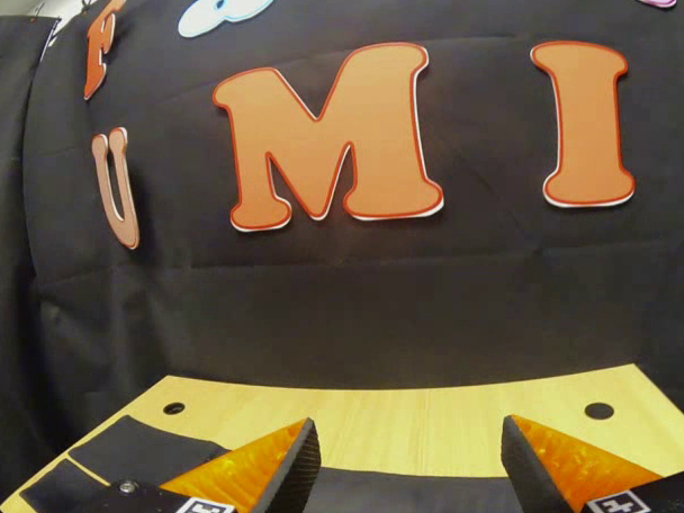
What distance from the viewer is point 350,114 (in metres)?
0.47

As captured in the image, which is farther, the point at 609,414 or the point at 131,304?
the point at 131,304

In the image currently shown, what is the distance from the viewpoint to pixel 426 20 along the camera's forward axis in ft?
1.35

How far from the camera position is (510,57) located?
15.62 inches

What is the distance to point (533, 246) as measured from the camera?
0.49 meters

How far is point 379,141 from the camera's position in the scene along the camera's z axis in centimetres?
47.4

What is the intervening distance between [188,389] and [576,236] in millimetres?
884

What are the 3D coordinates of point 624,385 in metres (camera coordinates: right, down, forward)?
(0.510, 0.273, 0.470)

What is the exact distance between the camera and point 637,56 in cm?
33.7

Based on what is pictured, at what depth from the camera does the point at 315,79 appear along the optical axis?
0.47m

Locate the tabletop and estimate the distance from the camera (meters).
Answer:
(398,430), 0.523 meters

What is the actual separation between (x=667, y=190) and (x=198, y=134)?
0.80 meters

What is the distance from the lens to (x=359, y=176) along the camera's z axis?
1.634ft

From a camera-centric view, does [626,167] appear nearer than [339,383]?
Yes

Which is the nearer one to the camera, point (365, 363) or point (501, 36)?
point (501, 36)

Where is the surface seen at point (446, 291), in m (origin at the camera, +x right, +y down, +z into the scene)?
(0.162, 0.063, 0.542)

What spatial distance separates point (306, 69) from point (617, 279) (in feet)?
2.07

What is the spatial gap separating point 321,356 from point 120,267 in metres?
0.51
